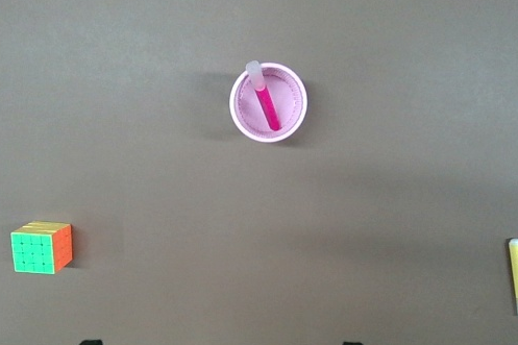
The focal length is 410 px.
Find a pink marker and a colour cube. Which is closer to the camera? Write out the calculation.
Pink marker: at (252, 68), depth: about 44.6 cm
Colour cube: at (42, 243), depth: about 56.4 cm
Compare the depths: 44.6 < 56.4
Closer: pink marker
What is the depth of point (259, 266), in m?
0.619
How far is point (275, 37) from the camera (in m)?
0.535
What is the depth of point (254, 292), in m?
0.630
